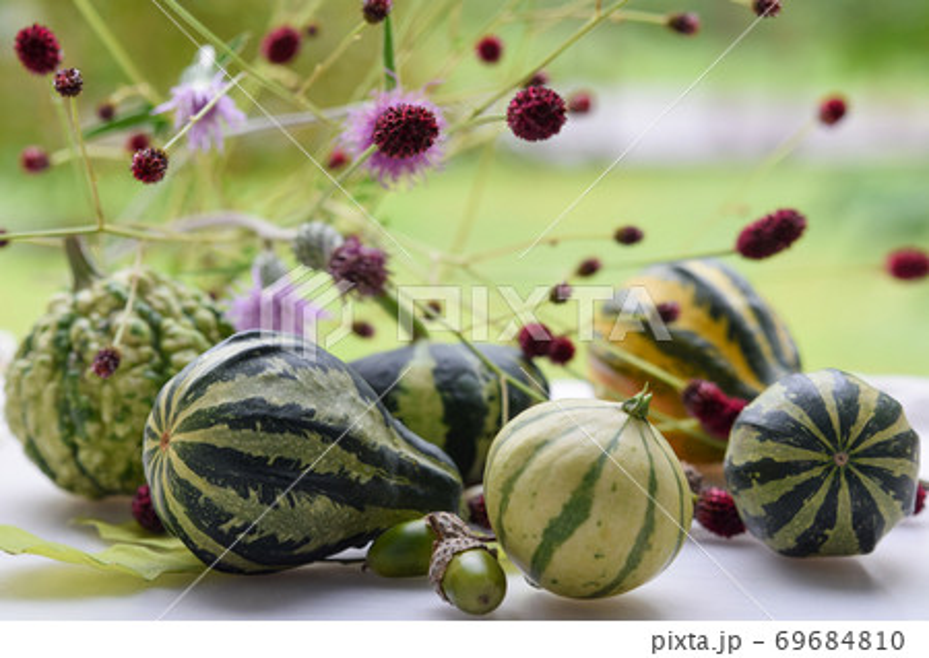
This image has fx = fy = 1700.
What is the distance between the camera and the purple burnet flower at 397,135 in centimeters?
60.9 centimetres

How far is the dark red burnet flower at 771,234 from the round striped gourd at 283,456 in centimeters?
20.9 centimetres

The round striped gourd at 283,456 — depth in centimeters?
58.3 centimetres

